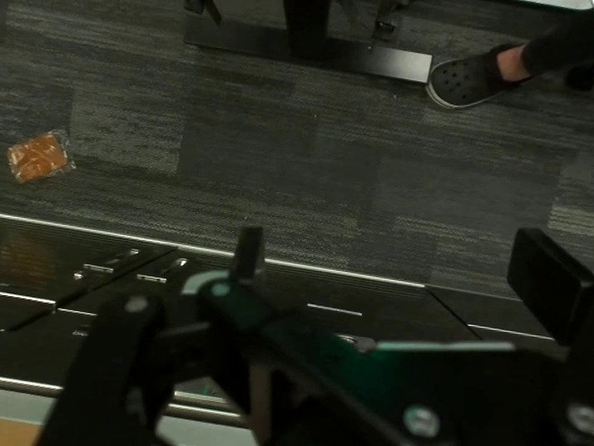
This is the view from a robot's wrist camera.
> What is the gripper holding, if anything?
Nothing
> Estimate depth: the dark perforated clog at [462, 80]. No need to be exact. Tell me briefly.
1.2 m.
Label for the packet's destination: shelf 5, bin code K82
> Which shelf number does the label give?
5
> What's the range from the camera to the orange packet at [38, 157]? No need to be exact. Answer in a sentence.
I'd estimate 1.4 m.
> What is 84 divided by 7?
12
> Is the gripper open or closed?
The gripper is open.
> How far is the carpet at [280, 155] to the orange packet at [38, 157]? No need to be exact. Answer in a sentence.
It comes to 0.7 m.
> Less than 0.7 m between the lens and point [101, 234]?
no
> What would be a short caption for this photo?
Robot's view of an office floor
